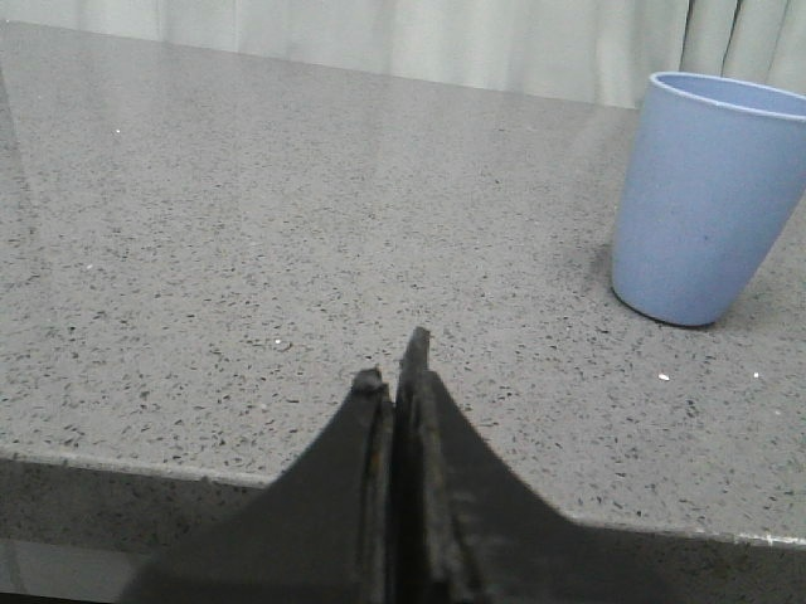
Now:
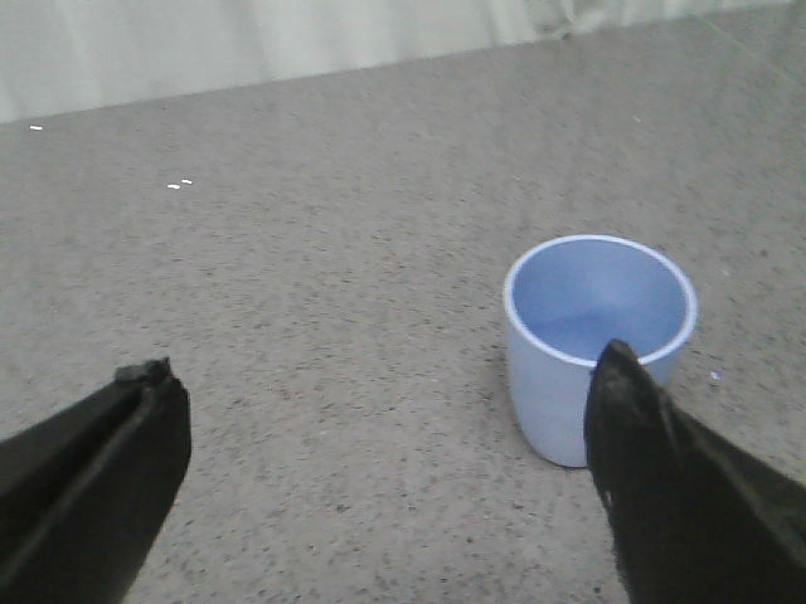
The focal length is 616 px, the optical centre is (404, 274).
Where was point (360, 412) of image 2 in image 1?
[444, 242]
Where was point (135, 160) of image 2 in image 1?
[259, 76]
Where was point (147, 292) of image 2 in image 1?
[251, 136]
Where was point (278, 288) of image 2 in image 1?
[376, 163]
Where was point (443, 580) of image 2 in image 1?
[517, 352]
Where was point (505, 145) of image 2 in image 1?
[605, 146]
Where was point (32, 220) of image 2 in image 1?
[156, 80]
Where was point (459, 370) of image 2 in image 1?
[548, 244]
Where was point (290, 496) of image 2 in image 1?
[363, 268]
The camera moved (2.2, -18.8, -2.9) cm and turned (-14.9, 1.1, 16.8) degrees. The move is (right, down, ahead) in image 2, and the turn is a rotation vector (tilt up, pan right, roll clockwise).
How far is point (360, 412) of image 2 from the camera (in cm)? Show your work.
Match in image 1: (444, 242)
Lens distortion: small
Corrected for the turn = (444, 242) rotated by (14.9, -1.1, -16.8) degrees = (398, 69)
Parallax in y = 69 - 412 = -343 px
Pixels from centre = 69 - 274 = -205 px
Depth = (focal length * move down - pixels from centre * move ahead) / parallax = (616 * (-18.8) - (-205) * (-2.9)) / (-343) = (-11580.8 - 594.5) / (-343) = -12175.3 / (-343) = 35.5 cm
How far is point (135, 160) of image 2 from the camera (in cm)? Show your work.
Match in image 1: (259, 76)
Lens distortion: small
Corrected for the turn = (259, 76) rotated by (14.9, -1.1, -16.8) degrees = (146, -59)
Parallax in y = -59 - 160 = -219 px
Pixels from centre = -59 - 274 = -333 px
Depth = (focal length * move down - pixels from centre * move ahead) / parallax = (616 * (-18.8) - (-333) * (-2.9)) / (-219) = (-11580.8 - 965.7) / (-219) = -12546.5 / (-219) = 57.3 cm
